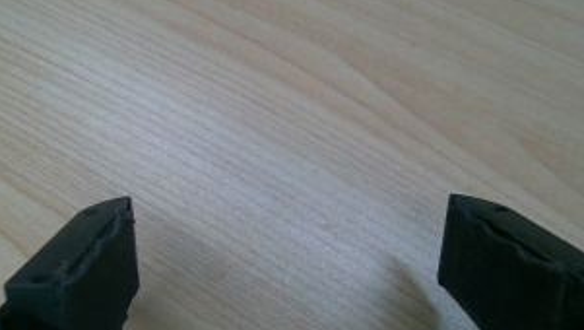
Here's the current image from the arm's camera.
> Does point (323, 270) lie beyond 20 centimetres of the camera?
no
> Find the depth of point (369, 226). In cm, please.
Estimated at 12.0 centimetres.
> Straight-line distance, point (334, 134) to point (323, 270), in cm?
The distance is about 4.4 centimetres.
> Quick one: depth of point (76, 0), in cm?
That's 15.2 centimetres.
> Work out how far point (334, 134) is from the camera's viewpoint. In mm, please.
I'd estimate 134 millimetres.
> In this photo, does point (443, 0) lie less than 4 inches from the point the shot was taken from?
no
